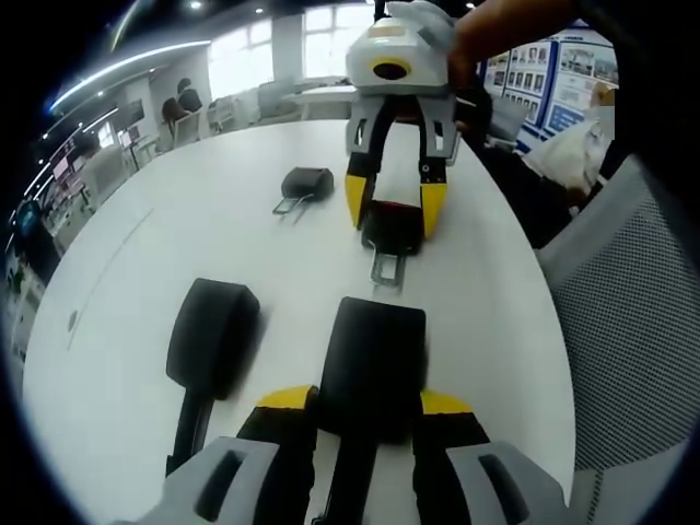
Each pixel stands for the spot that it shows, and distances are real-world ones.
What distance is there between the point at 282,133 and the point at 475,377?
0.599 metres

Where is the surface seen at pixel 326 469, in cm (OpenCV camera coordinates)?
(-1.8, 10.1, 9.5)

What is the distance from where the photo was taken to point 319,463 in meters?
0.097

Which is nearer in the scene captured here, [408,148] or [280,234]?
[280,234]

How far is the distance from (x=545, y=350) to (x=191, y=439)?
0.864ft

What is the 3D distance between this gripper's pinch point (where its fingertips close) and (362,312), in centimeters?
4.4

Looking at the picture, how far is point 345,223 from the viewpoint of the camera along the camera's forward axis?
0.727ft

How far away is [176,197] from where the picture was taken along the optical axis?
0.925 ft

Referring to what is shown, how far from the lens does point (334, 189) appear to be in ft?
0.868

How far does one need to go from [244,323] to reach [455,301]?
15.3 cm

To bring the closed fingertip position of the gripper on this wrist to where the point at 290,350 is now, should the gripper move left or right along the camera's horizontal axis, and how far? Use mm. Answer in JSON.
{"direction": "left", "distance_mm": 49}

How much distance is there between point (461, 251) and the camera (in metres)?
0.202

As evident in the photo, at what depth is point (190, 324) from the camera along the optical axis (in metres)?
0.117

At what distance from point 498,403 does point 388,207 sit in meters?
0.177

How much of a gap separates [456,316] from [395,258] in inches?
2.74

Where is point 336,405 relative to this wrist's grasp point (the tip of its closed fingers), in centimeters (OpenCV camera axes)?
(-1.4, -0.4, -2.2)

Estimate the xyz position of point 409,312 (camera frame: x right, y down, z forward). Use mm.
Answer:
(27, 16, 127)

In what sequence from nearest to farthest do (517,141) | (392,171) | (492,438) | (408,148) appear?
(492,438) < (392,171) < (408,148) < (517,141)

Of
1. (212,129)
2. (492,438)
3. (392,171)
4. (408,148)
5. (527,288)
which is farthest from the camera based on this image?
(212,129)

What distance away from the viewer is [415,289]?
174 mm

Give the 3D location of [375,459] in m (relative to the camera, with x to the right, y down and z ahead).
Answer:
(0.008, 0.095, 0.098)

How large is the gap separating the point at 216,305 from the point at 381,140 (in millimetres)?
194

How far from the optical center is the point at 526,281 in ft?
0.596

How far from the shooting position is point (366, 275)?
0.181 m

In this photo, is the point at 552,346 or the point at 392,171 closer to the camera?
the point at 552,346

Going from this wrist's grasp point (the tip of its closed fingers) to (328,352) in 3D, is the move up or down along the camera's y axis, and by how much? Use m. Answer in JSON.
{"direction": "up", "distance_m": 0.023}
